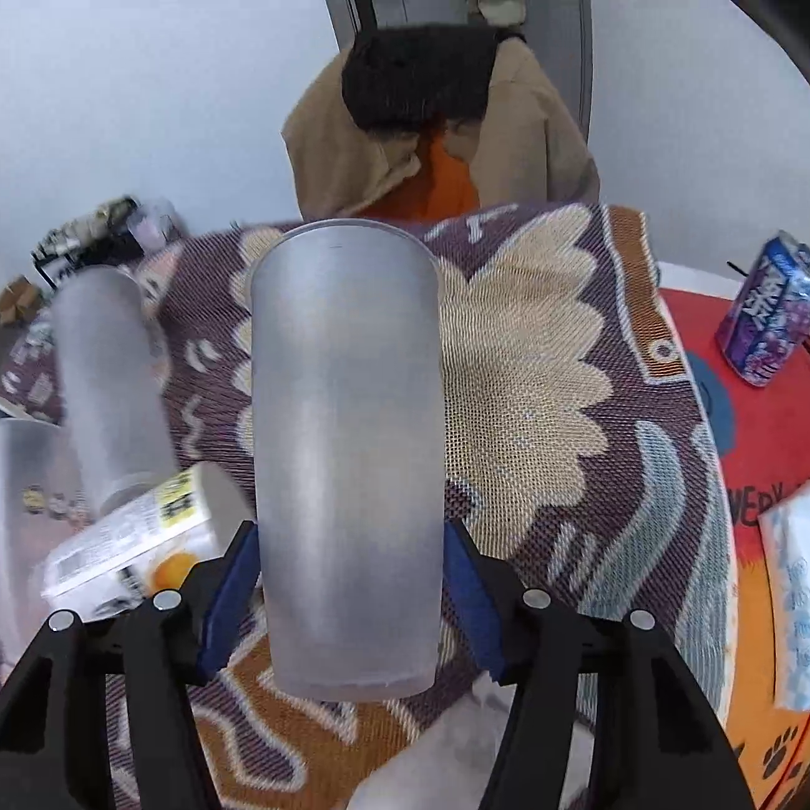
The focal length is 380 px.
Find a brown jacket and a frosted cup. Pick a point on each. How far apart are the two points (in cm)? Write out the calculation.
Brown jacket: pixel (521, 139), depth ≈ 38.8 cm
Frosted cup: pixel (347, 448), depth ≈ 10.6 cm
Offset across the image ≈ 48.0 cm
Depth offset = 38.8 - 10.6 = 28.2 cm
Total distance = √(offset across the image² + depth offset²) = √(48.0² + 28.2²) = 55.7 cm
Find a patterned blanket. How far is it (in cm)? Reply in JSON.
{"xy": [537, 386], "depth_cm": 20.1}
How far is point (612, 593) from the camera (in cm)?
14.1
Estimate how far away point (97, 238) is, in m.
1.252
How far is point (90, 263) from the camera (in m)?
1.431
